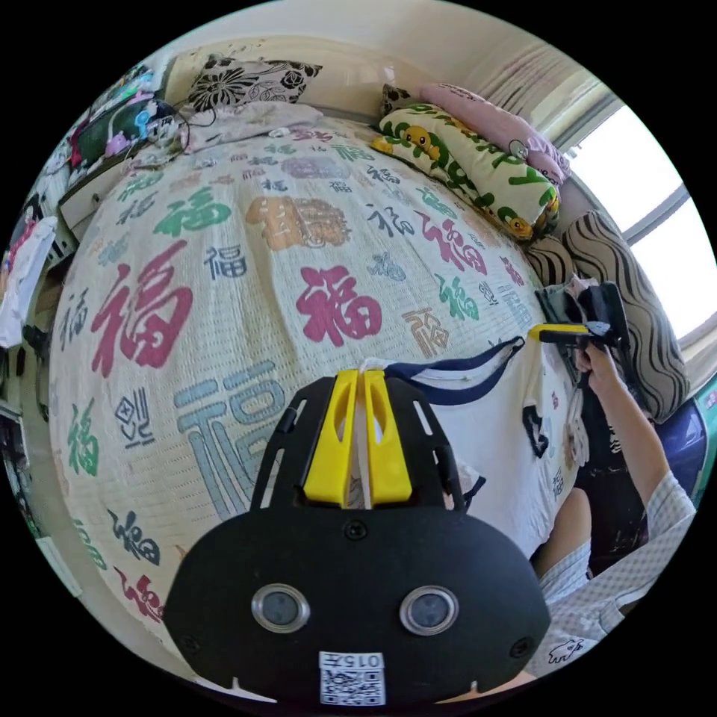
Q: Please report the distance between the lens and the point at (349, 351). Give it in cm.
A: 31.4 centimeters
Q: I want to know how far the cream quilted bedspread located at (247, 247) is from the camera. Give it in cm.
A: 30.7 centimeters
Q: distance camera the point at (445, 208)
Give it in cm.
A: 62.1 centimeters
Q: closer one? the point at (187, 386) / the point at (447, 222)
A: The point at (187, 386)
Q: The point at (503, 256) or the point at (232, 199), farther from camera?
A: The point at (503, 256)
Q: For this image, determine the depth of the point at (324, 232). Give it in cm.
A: 37.0 centimeters
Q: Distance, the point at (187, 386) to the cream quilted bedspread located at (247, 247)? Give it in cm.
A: 25.5 centimeters
